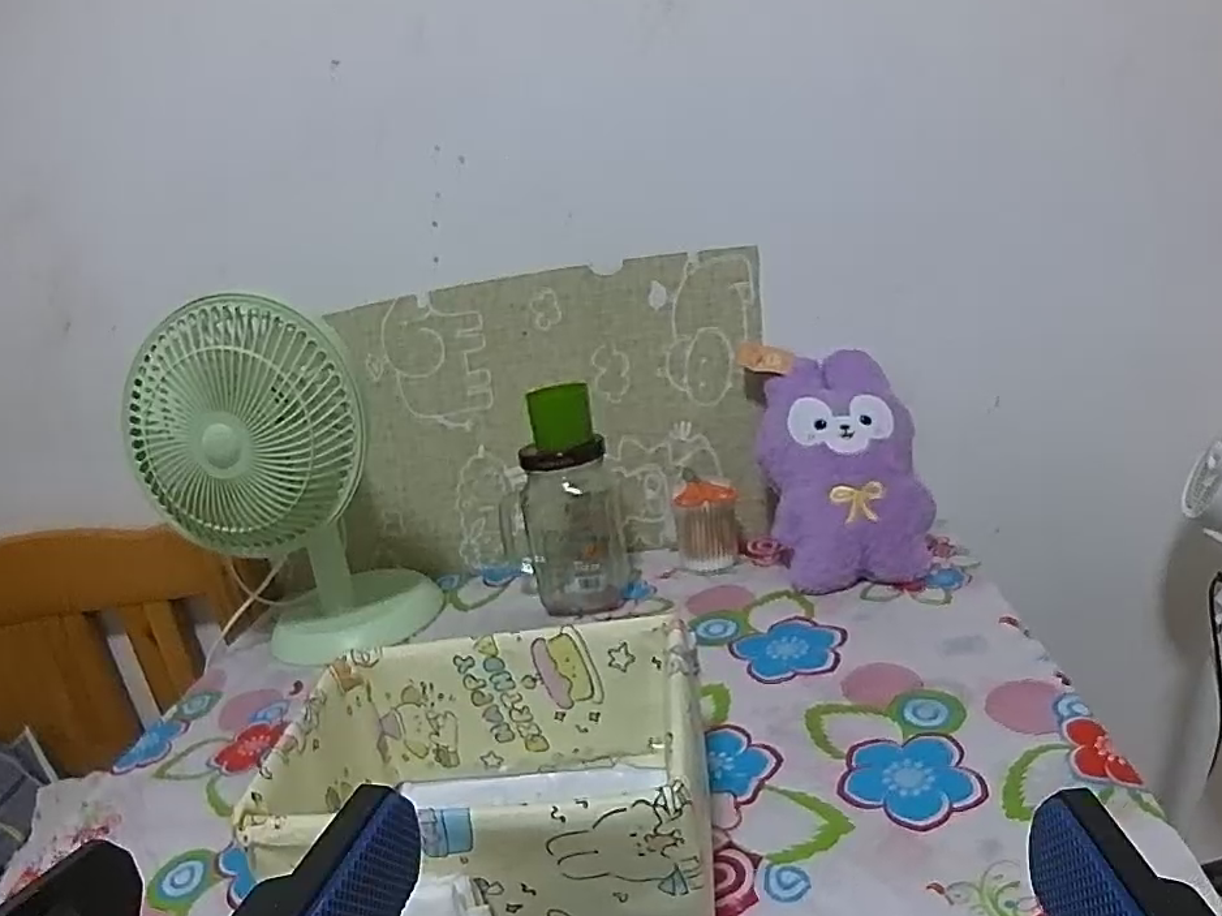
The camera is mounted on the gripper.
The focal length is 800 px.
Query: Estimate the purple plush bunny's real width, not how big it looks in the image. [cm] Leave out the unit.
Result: 11.9
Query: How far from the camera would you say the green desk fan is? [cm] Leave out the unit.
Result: 50.5
